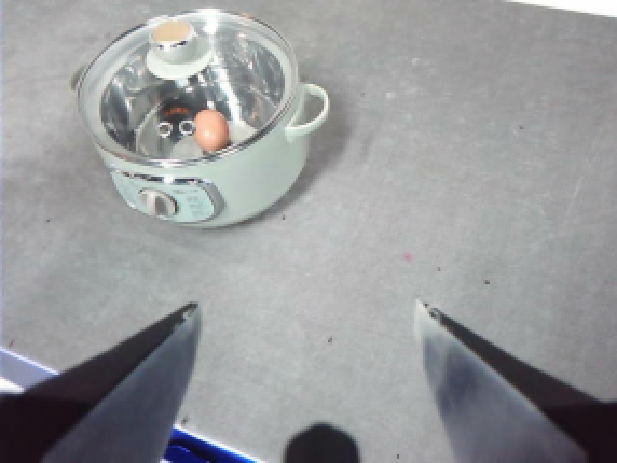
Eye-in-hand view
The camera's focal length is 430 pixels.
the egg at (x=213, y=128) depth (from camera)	50.6 cm
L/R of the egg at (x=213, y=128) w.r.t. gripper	Left
